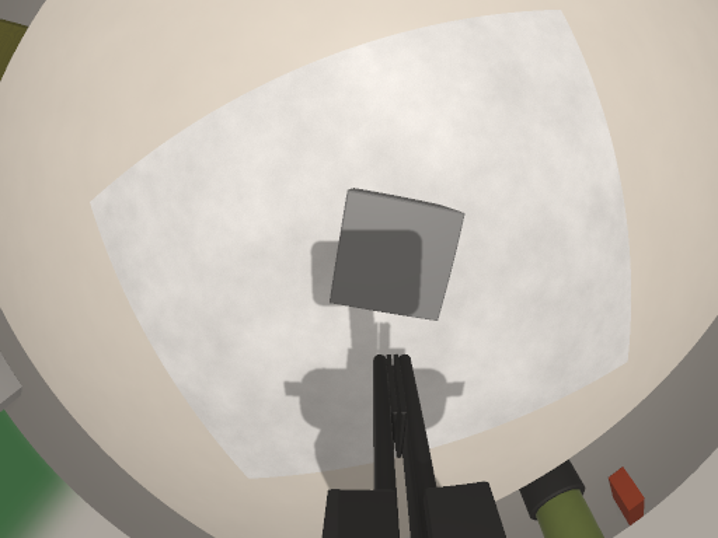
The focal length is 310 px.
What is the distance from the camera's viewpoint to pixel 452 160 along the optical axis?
0.647 feet

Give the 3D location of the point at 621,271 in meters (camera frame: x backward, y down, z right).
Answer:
(-0.212, 0.002, 0.238)

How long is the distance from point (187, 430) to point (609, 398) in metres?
0.481

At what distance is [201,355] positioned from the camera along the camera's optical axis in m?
0.249

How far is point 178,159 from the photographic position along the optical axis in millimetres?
202

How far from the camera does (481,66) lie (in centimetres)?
17.6

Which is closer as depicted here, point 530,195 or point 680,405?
point 530,195

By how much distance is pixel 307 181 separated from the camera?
0.205m

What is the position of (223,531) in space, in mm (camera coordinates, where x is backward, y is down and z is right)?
(-356, 443, -228)

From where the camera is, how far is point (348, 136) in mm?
196

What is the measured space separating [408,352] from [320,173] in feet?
0.494

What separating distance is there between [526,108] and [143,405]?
472 mm

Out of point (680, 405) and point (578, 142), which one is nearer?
point (578, 142)

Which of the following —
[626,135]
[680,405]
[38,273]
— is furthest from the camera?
[680,405]

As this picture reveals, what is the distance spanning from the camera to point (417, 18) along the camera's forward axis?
169 millimetres

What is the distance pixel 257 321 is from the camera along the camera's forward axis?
9.29 inches

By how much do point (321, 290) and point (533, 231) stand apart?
0.543 ft
